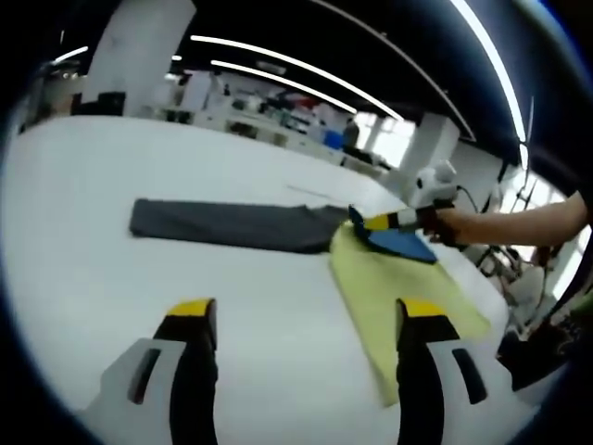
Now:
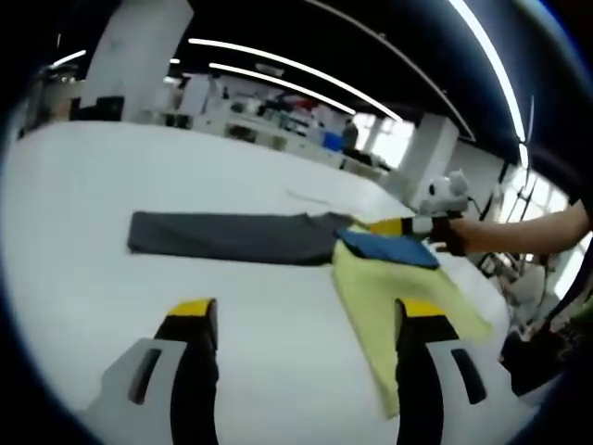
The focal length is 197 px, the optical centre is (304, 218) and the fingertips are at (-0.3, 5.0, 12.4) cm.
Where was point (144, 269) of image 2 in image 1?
[145, 256]
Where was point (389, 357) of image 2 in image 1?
[389, 354]
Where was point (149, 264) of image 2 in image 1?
[151, 250]
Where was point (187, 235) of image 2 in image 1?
[188, 221]
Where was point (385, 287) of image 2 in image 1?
[383, 279]
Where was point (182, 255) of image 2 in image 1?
[183, 240]
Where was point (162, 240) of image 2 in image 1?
[164, 225]
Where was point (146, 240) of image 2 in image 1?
[148, 224]
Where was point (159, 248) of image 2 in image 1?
[161, 233]
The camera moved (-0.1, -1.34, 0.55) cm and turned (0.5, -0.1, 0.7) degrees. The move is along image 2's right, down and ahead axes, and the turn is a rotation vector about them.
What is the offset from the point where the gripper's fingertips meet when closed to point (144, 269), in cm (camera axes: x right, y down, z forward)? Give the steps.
In image 1: (145, 256)
Lens distortion: too large to triangulate
Depth: about 15.3 cm
Right of the camera: about -17.1 cm
Down from the camera: about 5.4 cm
From the fingertips = (right, down, depth) - fingertips = (-17.1, 5.4, 15.3) - (-0.3, 5.0, 12.4) = (-16.8, 0.4, 2.9) cm
Between the fingers? no
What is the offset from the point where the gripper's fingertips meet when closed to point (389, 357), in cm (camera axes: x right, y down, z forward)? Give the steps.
In image 1: (389, 354)
Lens distortion: too large to triangulate
Depth: about 16.5 cm
Right of the camera: about 9.6 cm
Down from the camera: about 15.6 cm
From the fingertips = (right, down, depth) - fingertips = (9.6, 15.6, 16.5) - (-0.3, 5.0, 12.4) = (9.9, 10.6, 4.1) cm
Between the fingers? no
